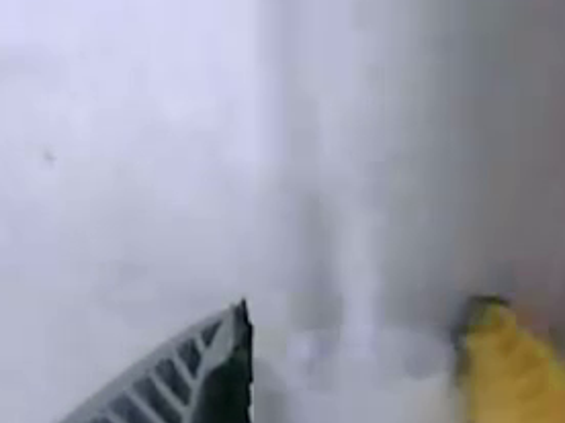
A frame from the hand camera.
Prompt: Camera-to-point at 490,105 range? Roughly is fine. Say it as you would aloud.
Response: thirteen centimetres

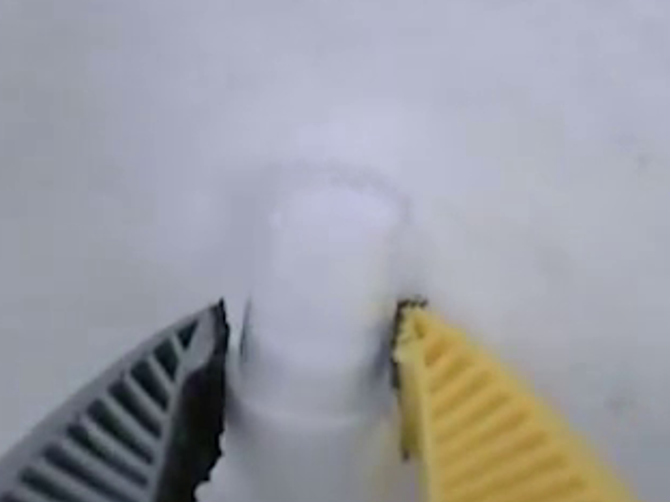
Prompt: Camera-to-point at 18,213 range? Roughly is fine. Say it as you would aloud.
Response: fifteen centimetres

